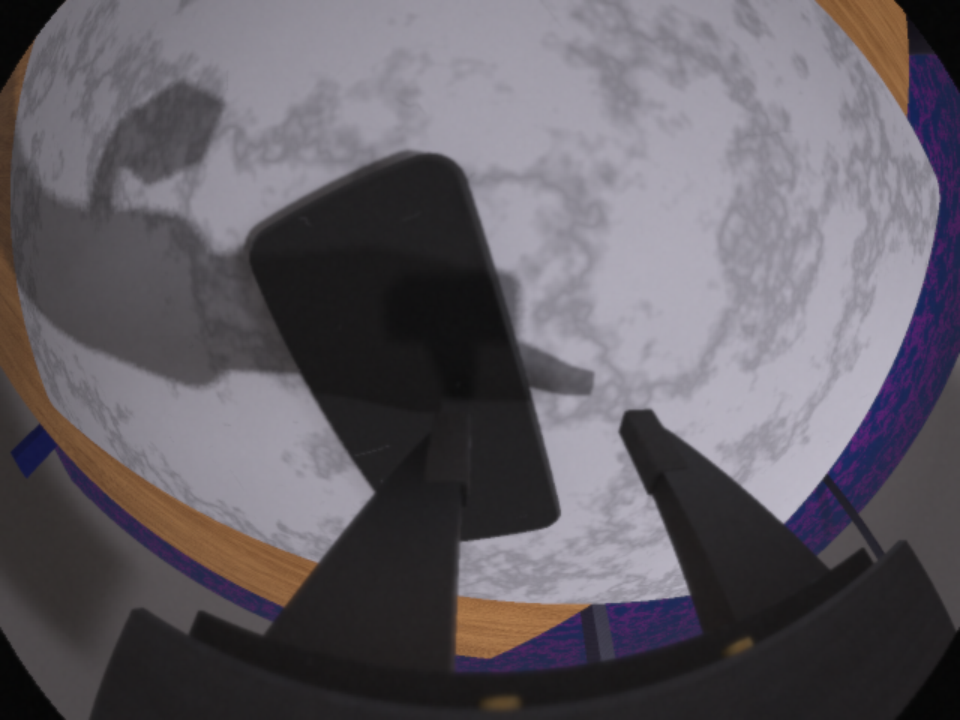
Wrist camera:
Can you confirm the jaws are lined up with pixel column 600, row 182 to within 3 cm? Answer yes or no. No
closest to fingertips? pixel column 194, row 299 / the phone The phone
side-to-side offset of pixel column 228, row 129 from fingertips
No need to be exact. Left 10 cm
